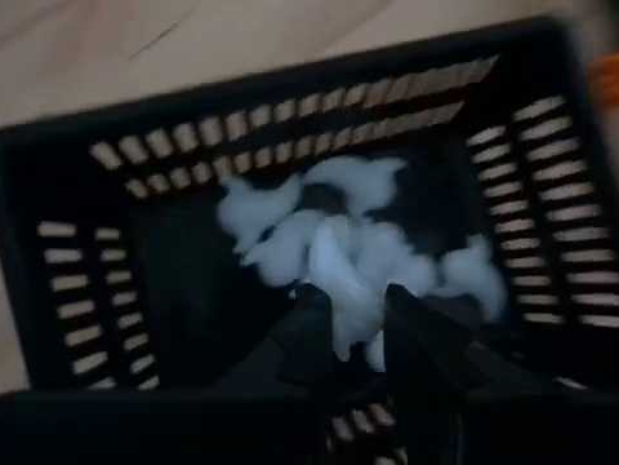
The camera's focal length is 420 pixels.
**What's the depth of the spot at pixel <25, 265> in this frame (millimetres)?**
92mm.

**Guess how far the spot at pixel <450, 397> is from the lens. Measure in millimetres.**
63mm.

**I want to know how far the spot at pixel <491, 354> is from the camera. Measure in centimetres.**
6.8cm.

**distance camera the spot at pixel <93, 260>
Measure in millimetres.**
119mm.

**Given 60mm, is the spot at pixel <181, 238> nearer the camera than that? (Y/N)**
N.

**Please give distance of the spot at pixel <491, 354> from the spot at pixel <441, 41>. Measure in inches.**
3.2in.

